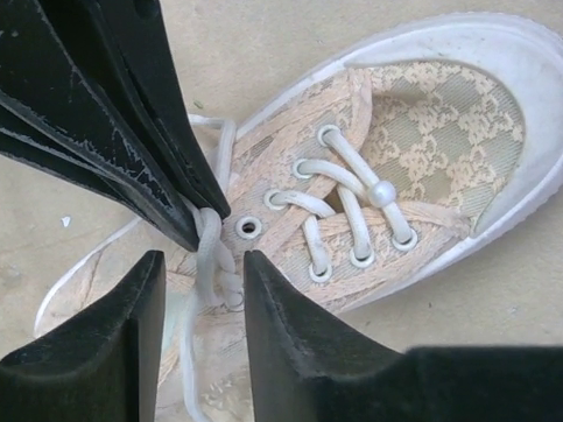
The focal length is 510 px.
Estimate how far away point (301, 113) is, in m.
0.192
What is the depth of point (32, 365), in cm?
7.0
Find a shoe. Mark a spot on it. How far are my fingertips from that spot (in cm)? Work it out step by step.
Where the fingertips would meet: pixel (203, 259), depth ~ 15.0 cm
Shoe: pixel (423, 140), depth ~ 19.1 cm
Ahead = object depth - fingertip depth = 19.1 - 15.0 = 4.1 cm
Right of the fingertips ~ 8.3 cm
Down from the fingertips ~ -4.1 cm
Distance = sqrt(ahead**2 + right**2 + down**2) = sqrt(4.1**2 + 8.3**2 + (-4.1)**2) = 10.1 cm
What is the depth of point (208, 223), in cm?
15.8
